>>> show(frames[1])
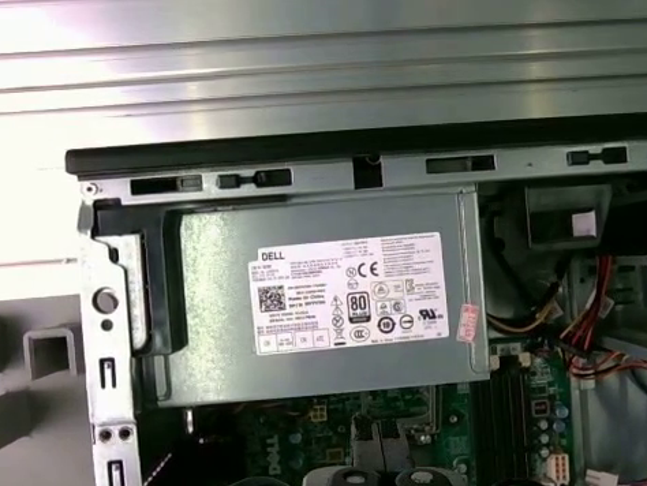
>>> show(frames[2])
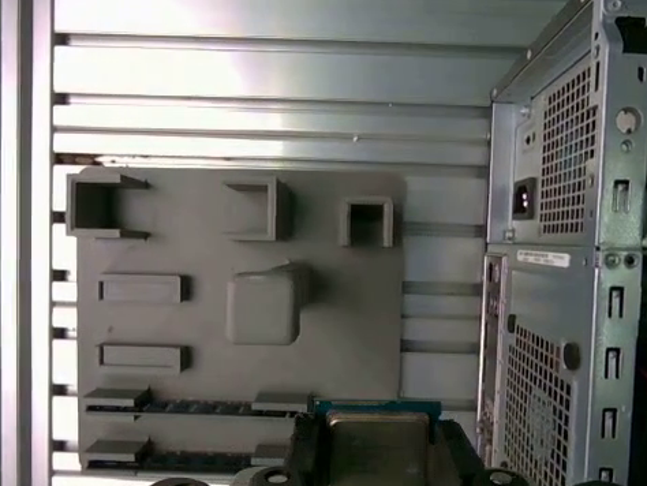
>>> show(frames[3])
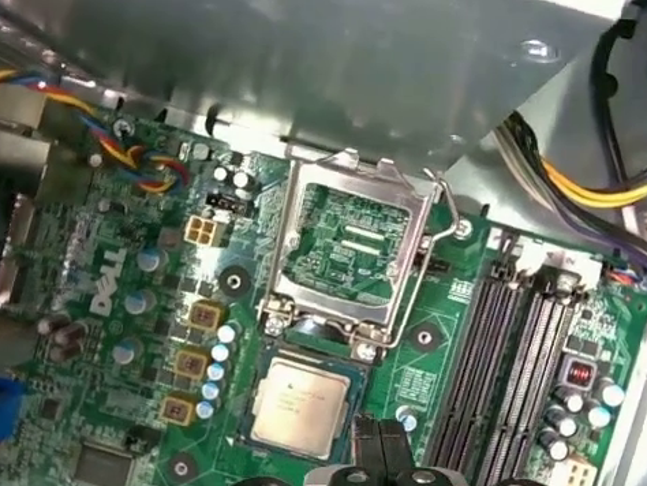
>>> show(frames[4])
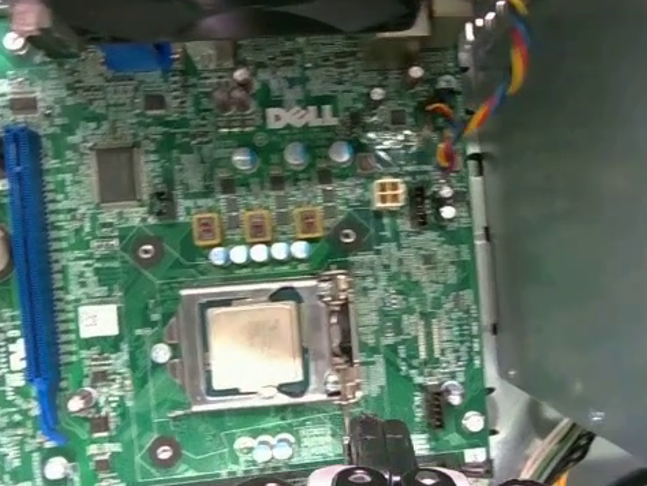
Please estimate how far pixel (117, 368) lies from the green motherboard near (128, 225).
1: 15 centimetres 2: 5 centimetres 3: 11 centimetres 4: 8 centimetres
2

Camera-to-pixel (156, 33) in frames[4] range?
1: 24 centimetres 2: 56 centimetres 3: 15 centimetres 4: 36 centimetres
3

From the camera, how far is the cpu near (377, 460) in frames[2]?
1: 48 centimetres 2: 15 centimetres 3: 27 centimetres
2

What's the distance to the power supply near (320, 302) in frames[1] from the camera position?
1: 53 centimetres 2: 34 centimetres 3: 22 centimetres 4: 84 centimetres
3

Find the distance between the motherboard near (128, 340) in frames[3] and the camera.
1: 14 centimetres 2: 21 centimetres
2

